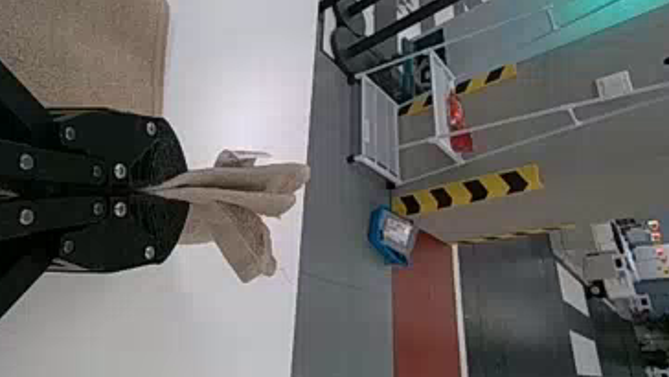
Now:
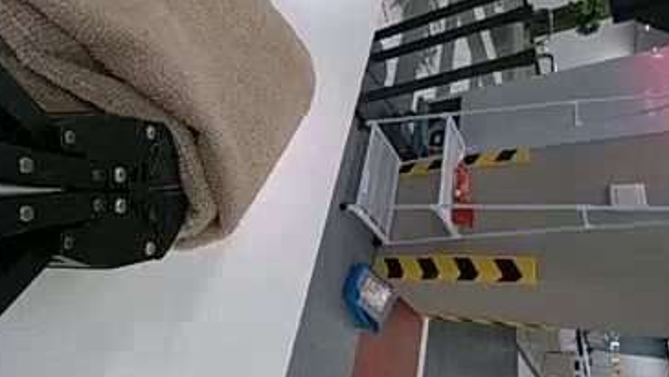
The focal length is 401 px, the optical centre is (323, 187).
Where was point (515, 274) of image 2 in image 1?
[522, 184]
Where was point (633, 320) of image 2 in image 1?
[643, 202]
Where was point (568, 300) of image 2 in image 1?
[578, 197]
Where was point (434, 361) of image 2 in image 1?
[470, 282]
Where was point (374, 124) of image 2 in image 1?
[362, 75]
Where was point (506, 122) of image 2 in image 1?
[489, 42]
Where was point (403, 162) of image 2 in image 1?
[400, 105]
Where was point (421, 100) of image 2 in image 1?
[405, 40]
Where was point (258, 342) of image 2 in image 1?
[272, 244]
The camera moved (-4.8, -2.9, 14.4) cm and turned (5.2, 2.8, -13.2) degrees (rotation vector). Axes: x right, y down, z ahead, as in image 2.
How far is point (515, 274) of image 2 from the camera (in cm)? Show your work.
Same point in image 1: (522, 184)
Lens distortion: small
With the camera's turn undone = (522, 184) rotated by (-5.2, -2.8, 13.2) degrees = (491, 263)
Parallax in x = 491 - 515 = -24 px
Pixels from centre = 491 - 323 = 168 px
Depth = (focal length × move right - pixels from centre × move ahead) / parallax = (401 × (-4.8) - 168 × 14.4) / (-24) = (-1924.8 - 2419.2) / (-24) = -4344 / (-24) = 181.0 cm
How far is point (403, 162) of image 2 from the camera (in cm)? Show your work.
Same point in image 1: (400, 105)
Lens distortion: small
With the camera's turn undone = (400, 105) rotated by (-5.2, -2.8, 13.2) degrees = (391, 160)
Parallax in x = 391 - 403 = -12 px
Pixels from centre = 391 - 323 = 68 px
Depth = (focal length × move right - pixels from centre × move ahead) / parallax = (401 × (-4.8) - 68 × 14.4) / (-12) = (-1924.8 - 979.2) / (-12) = -2904 / (-12) = 242.0 cm
